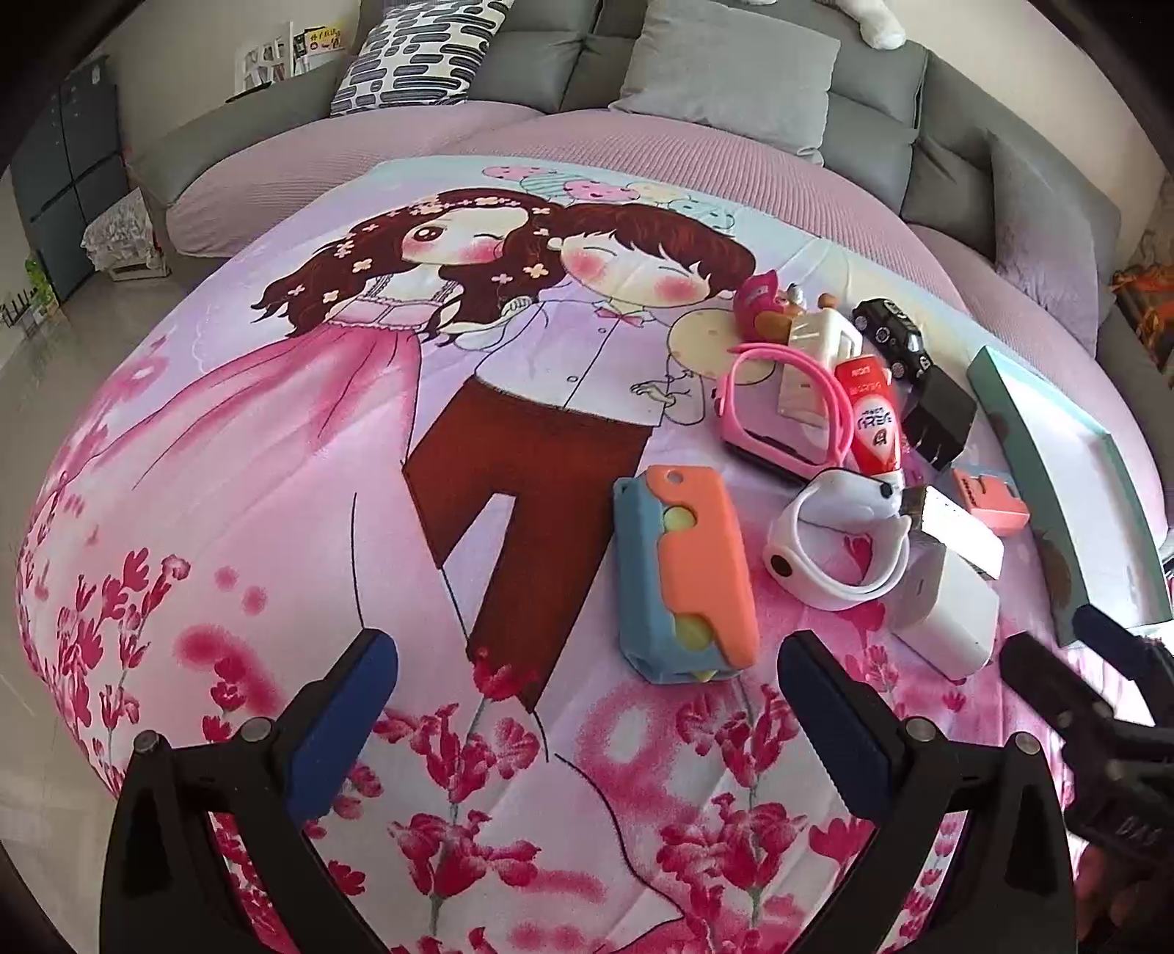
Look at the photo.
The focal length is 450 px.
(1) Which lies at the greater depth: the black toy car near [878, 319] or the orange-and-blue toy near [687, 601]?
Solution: the black toy car
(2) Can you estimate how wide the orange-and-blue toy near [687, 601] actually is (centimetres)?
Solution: 4cm
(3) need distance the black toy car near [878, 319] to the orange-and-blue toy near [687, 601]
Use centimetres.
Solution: 25cm
